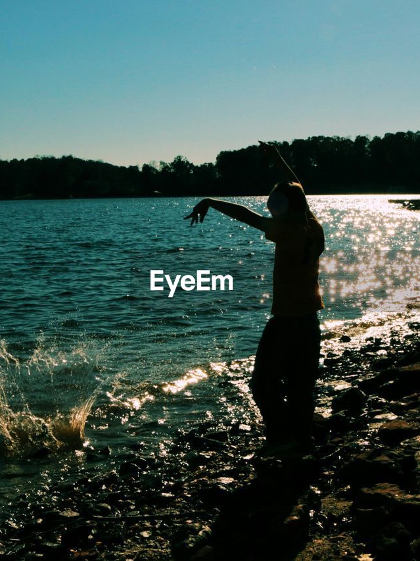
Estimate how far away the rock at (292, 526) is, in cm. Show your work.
Endpoints: (294, 506), (294, 543)
True span ~ 28.5 cm
Span in pixels = 543 - 506 = 37 px
Focal length ~ 570 px
Distance from the camera = focal length * true span / span in pixels = 570 * 28.5 / 37 = 439.1 cm
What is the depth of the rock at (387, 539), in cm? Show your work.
Endpoints: (370, 541), (411, 541)
True span ~ 27.8 cm
Span in pixels = 411 - 370 = 41 px
Distance from the camera = focal length * true span / span in pixels = 570 * 27.8 / 41 = 386.5 cm
